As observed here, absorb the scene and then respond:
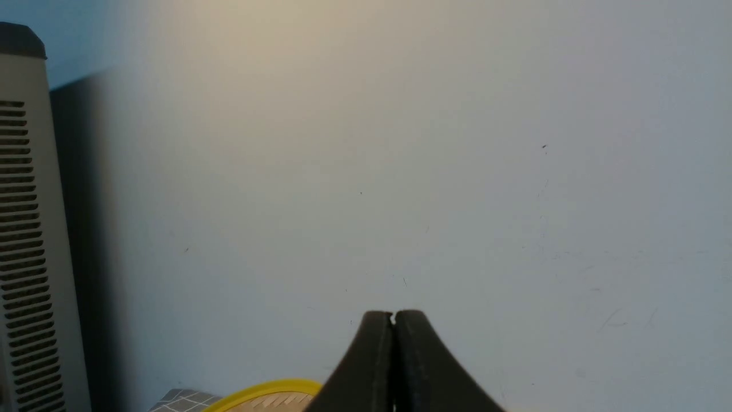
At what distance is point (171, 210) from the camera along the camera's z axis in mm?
545

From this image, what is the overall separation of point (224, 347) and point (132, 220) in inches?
7.03

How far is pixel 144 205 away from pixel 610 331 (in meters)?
0.470

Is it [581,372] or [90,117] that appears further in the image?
[90,117]

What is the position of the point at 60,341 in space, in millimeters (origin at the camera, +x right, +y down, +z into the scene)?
(-338, 135, 558)

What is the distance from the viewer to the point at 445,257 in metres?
0.401

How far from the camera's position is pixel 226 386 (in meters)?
0.541

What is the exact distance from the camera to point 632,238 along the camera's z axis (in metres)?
0.337

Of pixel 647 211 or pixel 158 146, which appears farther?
pixel 158 146

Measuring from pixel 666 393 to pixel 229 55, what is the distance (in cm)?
43.8

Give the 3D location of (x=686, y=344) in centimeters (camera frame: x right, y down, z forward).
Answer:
(19.8, 8.3, 33.3)

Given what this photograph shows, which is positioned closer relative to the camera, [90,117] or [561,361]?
[561,361]

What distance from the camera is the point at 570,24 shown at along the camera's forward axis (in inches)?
12.96

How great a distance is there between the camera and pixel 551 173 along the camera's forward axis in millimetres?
353

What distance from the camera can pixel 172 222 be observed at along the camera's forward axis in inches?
21.54

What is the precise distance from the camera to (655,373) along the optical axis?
1.130ft

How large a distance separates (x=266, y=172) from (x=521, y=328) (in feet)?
0.845

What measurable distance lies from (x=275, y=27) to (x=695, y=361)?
0.400 metres

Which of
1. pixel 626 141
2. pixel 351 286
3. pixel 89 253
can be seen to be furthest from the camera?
pixel 89 253

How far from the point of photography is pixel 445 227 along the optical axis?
0.397 metres

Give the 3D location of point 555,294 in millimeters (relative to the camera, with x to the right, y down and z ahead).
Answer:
(126, 56, 367)

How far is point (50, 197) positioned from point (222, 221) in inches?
7.90

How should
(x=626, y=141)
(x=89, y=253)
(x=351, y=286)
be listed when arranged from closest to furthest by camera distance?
1. (x=626, y=141)
2. (x=351, y=286)
3. (x=89, y=253)
